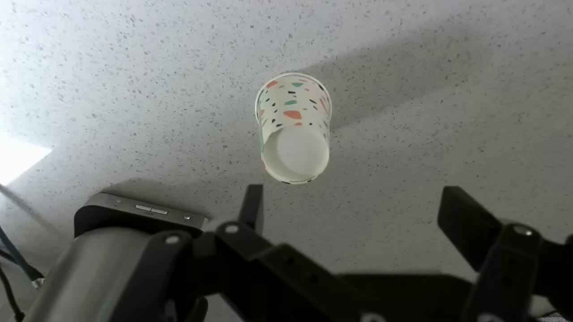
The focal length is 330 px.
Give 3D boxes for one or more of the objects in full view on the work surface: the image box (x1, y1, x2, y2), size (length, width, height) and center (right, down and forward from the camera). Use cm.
patterned paper cup: [255, 72, 332, 184]; [6.8, 6.7, 12.3]; [0.6, -4.4, 32.3] cm

